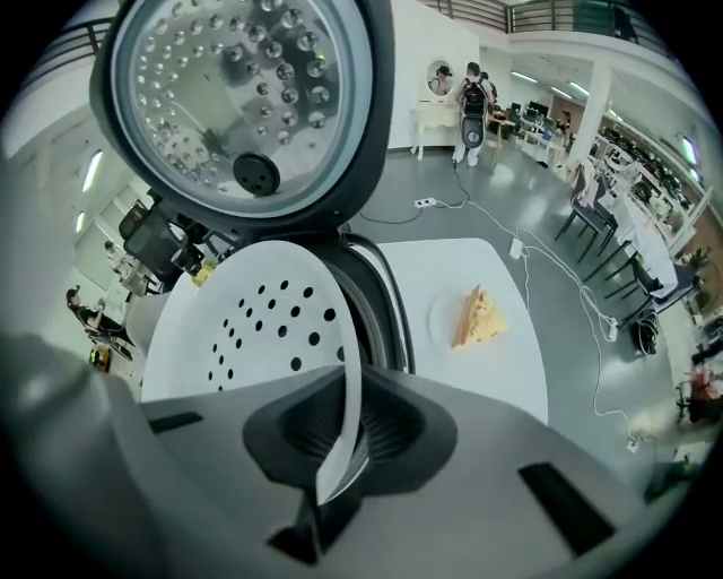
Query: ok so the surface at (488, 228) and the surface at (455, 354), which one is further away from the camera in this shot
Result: surface at (488, 228)
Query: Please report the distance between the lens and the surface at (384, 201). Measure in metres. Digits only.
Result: 1.75
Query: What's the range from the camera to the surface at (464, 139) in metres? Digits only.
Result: 1.61
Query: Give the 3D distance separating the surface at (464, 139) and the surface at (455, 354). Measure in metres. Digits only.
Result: 2.71
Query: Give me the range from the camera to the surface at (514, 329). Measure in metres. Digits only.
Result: 0.26
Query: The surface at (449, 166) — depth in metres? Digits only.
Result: 2.03
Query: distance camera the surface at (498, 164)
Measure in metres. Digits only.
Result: 1.99
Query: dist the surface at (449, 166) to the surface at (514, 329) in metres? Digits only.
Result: 2.73
